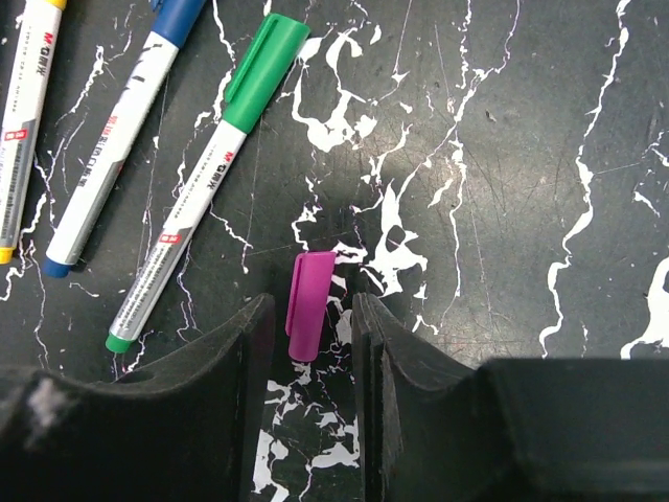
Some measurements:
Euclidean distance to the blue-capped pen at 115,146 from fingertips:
9.0 cm.
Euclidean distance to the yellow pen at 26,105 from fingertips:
12.6 cm.
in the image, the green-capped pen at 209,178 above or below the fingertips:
Above.
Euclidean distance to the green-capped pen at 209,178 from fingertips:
5.7 cm.
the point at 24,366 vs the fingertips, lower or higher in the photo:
Lower.
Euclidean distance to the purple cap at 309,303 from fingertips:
0.2 cm.
